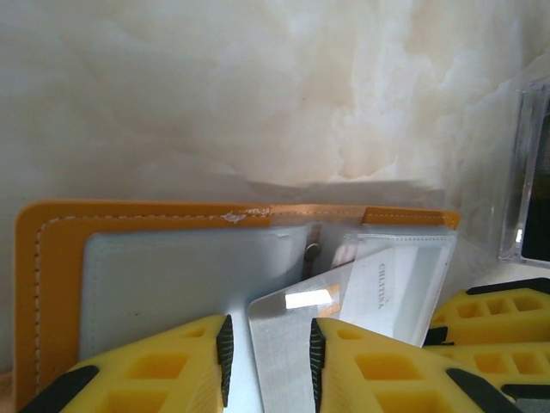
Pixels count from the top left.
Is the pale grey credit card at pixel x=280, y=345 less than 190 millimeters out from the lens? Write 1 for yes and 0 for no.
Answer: 1
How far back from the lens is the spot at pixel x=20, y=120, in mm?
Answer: It's 66 millimeters away.
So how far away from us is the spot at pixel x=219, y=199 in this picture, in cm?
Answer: 9.4 centimeters or so.
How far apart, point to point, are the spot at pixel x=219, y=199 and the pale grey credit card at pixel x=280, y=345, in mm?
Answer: About 48 millimeters.
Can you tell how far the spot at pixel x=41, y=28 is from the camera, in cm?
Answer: Somewhere near 6.4 centimeters.
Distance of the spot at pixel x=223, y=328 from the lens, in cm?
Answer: The depth is 8.3 centimeters.
